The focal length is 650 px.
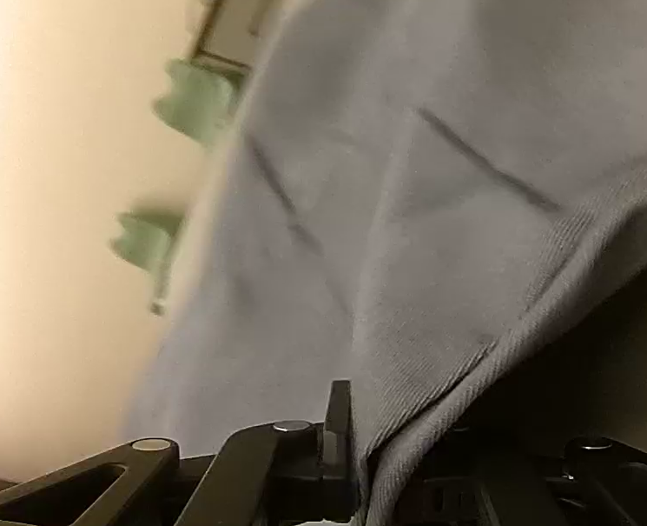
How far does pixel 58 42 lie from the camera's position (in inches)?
73.62

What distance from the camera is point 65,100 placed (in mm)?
2036

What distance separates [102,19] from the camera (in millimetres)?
1829

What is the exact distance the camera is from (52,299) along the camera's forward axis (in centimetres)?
279.1

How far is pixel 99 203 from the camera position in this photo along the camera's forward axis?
239.7cm

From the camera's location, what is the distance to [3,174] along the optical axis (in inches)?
88.27

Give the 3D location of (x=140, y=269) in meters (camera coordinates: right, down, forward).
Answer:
(-0.774, 0.024, 2.677)

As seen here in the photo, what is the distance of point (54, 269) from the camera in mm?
2645

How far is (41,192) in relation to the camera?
2.323 m

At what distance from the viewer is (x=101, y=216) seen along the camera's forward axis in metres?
2.438

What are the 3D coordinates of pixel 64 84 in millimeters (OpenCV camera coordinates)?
(-865, -585, 1989)

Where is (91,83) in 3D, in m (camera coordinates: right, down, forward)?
(-0.771, -0.585, 2.000)
